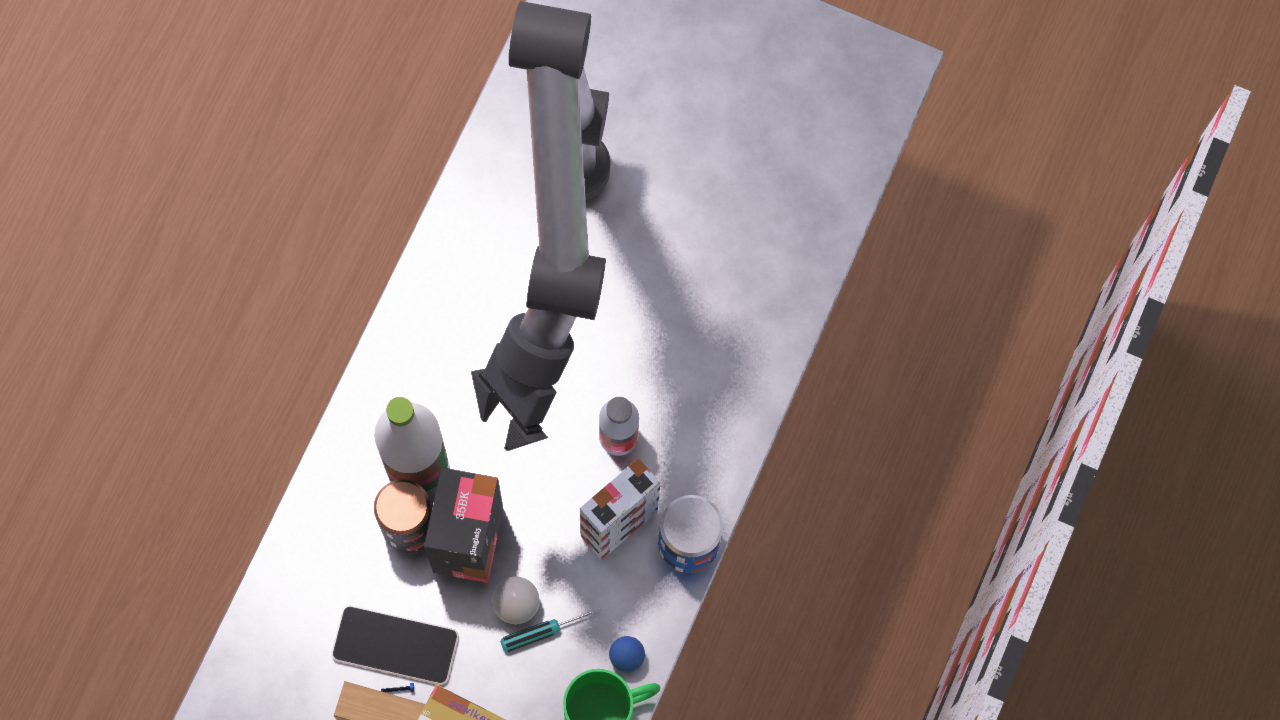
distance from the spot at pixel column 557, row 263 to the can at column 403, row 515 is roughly 0.50 m
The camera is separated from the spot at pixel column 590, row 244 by 3.17 m.
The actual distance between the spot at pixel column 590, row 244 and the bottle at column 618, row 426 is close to 0.29 m.
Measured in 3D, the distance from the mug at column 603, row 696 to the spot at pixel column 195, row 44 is 1.41 m.
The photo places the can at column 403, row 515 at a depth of 2.95 m.
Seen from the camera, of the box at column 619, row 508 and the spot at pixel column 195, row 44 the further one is the spot at pixel column 195, row 44.
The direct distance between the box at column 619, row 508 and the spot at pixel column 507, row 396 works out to 0.29 m.
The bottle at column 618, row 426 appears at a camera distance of 2.98 m.
